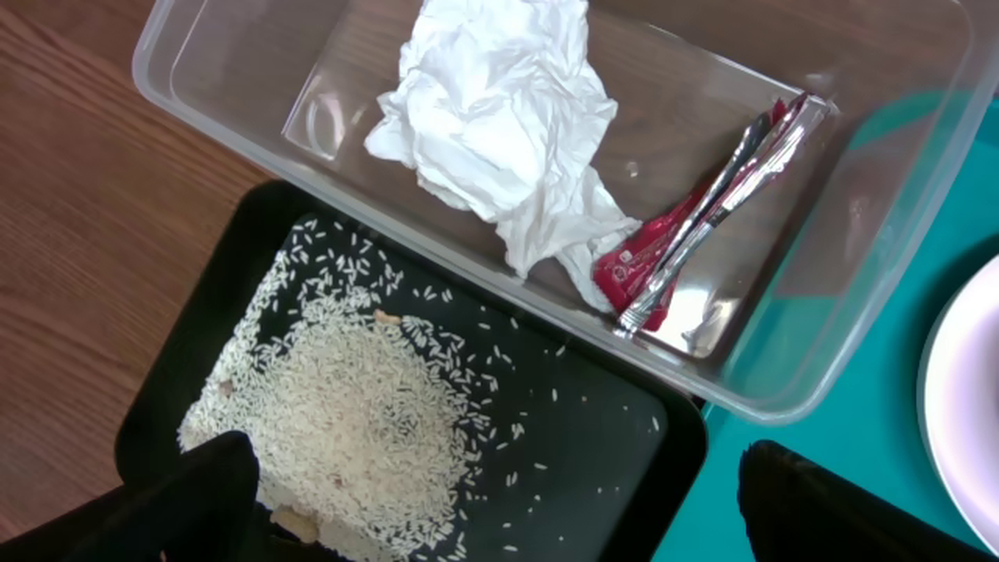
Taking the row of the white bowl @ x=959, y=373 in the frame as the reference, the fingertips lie below it.
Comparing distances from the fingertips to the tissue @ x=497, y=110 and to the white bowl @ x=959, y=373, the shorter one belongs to the tissue.
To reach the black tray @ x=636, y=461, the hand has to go right.
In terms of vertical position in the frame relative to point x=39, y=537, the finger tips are further up.
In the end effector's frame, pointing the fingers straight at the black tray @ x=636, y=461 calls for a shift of 3 in right and 5 in down.
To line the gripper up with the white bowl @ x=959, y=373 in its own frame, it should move 9 in right and 3 in down.
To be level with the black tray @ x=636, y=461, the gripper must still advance 5 in.
